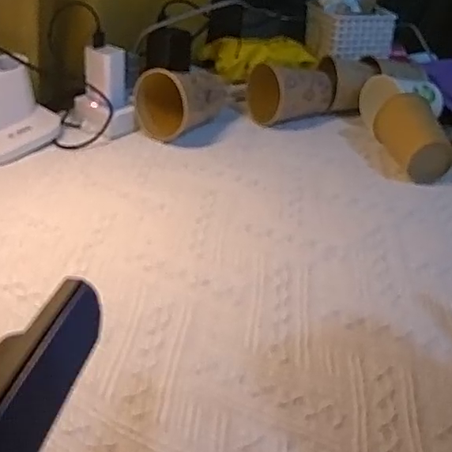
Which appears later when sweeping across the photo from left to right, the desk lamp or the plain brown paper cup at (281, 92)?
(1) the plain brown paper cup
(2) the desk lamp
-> (1) the plain brown paper cup
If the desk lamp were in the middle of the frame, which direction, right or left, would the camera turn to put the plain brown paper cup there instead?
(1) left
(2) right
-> (2) right
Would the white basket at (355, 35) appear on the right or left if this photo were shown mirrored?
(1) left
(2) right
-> (1) left
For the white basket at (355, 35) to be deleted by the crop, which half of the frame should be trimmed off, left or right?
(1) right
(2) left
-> (1) right
